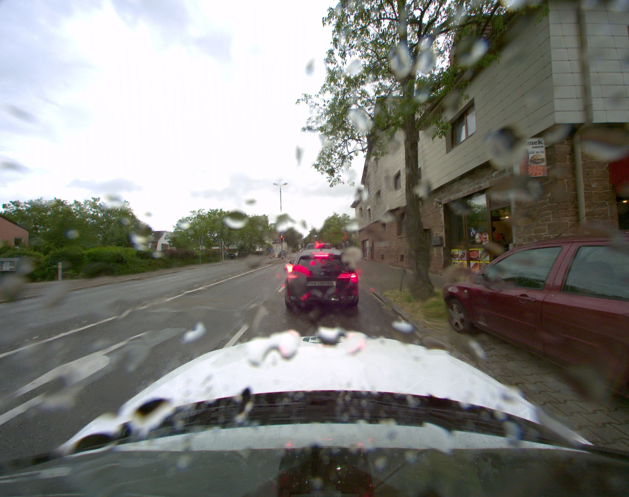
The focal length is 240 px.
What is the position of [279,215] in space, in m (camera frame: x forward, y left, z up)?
(31.99, 5.31, 4.24)

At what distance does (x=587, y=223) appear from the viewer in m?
5.26

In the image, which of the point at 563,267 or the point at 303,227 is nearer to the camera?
the point at 563,267

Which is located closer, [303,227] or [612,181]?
[612,181]

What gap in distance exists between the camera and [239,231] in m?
55.9

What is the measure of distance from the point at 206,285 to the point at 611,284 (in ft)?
36.1

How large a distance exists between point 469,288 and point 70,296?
13.2m

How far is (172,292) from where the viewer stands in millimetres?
8509

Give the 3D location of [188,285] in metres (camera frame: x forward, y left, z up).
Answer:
(10.25, 5.69, -1.66)

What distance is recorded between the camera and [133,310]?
236 inches

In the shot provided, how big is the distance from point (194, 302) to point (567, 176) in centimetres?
986

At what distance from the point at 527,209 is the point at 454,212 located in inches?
140

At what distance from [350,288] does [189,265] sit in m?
26.4

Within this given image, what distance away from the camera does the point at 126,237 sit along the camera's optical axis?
123 feet

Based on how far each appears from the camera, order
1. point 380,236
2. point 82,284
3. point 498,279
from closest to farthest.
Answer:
point 498,279
point 82,284
point 380,236

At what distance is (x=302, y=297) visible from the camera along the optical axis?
17.6 ft

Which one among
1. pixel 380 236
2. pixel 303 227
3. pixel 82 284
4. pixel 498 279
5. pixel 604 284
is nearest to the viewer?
pixel 604 284

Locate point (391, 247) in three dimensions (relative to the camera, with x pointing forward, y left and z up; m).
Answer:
(16.27, -5.04, -0.01)

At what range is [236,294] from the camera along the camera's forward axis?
793 centimetres

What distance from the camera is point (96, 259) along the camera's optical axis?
16569 millimetres

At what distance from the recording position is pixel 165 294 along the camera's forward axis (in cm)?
824

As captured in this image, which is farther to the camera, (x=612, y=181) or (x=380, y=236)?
(x=380, y=236)

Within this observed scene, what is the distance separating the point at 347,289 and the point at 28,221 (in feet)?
247
